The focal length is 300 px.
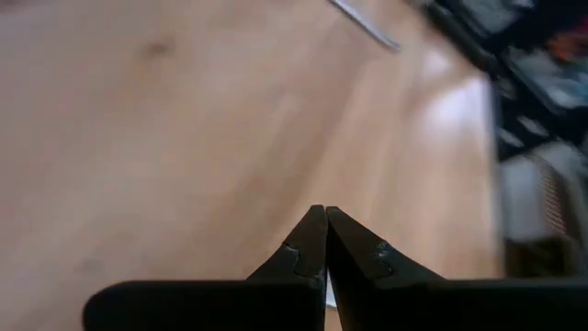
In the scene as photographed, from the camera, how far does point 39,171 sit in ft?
0.413

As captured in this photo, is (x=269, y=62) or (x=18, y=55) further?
(x=269, y=62)

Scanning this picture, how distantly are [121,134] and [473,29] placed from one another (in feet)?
1.871

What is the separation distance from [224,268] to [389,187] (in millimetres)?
158

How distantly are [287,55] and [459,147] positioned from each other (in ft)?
0.793

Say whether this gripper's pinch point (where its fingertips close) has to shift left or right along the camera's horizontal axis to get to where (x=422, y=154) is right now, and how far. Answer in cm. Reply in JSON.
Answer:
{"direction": "right", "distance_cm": 11.8}

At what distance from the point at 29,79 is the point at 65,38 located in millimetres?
32

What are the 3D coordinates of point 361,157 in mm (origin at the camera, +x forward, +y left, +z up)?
(249, -54, 9)

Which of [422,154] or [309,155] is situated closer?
[309,155]

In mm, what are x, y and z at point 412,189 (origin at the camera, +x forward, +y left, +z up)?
(271, -106, -19)

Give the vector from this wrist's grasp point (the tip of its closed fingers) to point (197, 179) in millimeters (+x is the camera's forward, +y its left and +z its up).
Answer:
(54, 64, 13)

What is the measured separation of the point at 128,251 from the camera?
13.1 centimetres

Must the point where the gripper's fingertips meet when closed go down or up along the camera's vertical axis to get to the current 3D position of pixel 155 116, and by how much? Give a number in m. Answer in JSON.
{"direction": "up", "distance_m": 0.048}

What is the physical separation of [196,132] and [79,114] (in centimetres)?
5.7

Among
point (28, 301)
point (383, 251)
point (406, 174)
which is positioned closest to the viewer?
point (383, 251)

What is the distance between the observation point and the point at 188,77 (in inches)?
7.41

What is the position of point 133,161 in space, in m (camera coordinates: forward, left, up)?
(0.149, 0.082, 0.004)

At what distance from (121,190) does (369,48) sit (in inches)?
11.46

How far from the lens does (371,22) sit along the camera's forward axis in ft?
1.168

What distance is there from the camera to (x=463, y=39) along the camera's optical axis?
18.77 inches

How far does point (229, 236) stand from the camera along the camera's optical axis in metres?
0.160

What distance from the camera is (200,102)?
18.6 centimetres

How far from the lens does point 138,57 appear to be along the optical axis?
0.175 meters

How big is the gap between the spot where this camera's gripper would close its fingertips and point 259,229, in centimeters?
7.1

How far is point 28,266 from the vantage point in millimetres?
112

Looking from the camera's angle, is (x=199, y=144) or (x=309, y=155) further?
(x=309, y=155)

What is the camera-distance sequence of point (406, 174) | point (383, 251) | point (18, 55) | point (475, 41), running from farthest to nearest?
point (475, 41) > point (406, 174) > point (18, 55) > point (383, 251)
